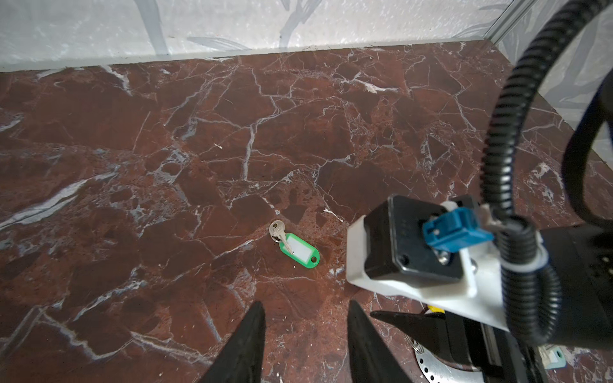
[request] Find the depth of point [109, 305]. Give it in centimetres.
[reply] roughly 19.2cm
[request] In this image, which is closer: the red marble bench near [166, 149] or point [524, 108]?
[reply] point [524, 108]
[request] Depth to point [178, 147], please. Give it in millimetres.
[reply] roughly 266mm
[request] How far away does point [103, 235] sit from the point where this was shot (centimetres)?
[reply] roughly 21.3cm
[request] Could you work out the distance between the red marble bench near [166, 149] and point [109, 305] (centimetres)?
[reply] roughly 16.0cm
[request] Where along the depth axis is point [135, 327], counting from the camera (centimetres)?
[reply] roughly 18.9cm
